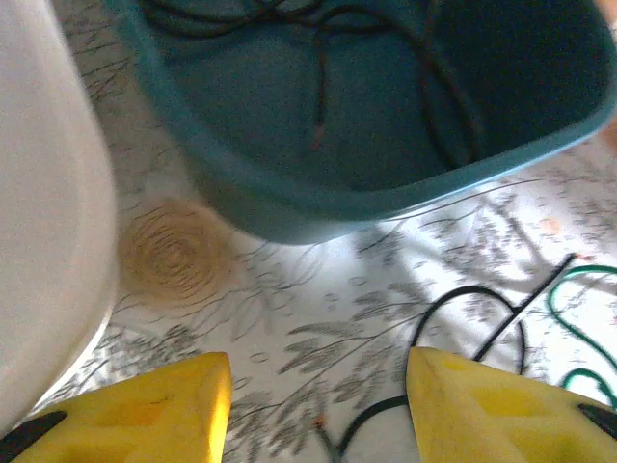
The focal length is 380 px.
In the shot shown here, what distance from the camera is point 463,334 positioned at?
0.503ft

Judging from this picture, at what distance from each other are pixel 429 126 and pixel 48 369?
178 millimetres

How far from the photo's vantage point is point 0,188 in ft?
0.391

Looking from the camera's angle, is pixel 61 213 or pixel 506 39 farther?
pixel 506 39

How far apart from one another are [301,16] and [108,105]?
9.9cm

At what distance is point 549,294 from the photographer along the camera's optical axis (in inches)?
6.73

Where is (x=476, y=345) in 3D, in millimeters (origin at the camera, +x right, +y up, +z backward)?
(68, -47, -153)

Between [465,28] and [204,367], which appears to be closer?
[204,367]

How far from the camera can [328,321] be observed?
0.140m

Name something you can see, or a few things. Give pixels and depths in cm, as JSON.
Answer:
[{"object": "teal bin", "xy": [318, 207], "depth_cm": 8.0}]

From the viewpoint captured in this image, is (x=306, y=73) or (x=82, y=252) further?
(x=306, y=73)

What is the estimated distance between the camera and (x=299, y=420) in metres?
0.127

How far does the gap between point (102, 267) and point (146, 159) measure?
1.72 inches

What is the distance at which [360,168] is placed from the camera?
16.4cm

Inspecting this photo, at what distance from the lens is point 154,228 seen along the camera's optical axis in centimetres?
13.5

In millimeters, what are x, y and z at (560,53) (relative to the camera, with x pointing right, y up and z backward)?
(97, 70, -145)

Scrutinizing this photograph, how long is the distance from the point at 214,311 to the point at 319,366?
42 millimetres

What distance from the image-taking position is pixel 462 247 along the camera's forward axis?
0.167 meters
